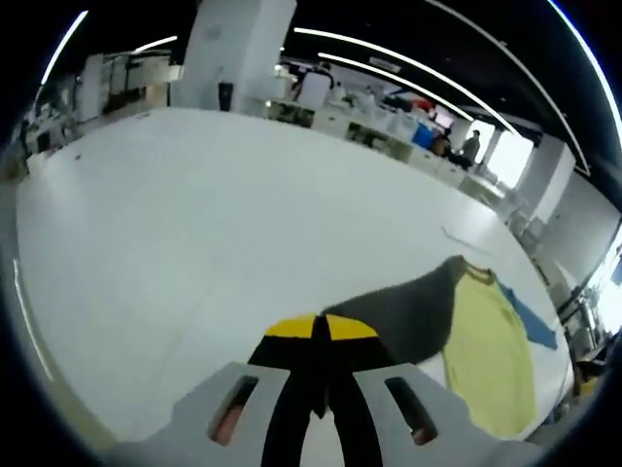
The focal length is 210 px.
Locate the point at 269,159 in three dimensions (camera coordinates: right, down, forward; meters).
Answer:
(-0.142, -0.199, 0.559)

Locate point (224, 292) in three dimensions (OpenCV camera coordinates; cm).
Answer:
(-11.5, 7.7, 22.2)

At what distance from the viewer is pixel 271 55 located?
2.087 m

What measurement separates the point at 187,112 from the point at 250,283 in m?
1.193

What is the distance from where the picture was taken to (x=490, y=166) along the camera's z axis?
13.735ft

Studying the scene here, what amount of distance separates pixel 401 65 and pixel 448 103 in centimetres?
198.5

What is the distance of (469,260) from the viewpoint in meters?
0.443

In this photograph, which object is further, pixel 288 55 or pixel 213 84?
pixel 288 55

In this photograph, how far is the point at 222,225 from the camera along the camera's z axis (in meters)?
0.307

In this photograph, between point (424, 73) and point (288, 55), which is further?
point (288, 55)

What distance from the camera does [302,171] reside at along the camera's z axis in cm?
54.5

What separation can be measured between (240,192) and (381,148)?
4.133 metres

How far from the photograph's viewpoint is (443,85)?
4371 millimetres

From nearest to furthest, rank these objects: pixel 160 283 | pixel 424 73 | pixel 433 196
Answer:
pixel 160 283 → pixel 433 196 → pixel 424 73

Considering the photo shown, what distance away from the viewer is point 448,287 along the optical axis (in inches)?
12.73

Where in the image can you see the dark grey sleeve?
(408, 311)

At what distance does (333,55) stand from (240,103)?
4.867m

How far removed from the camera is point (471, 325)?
26.5cm
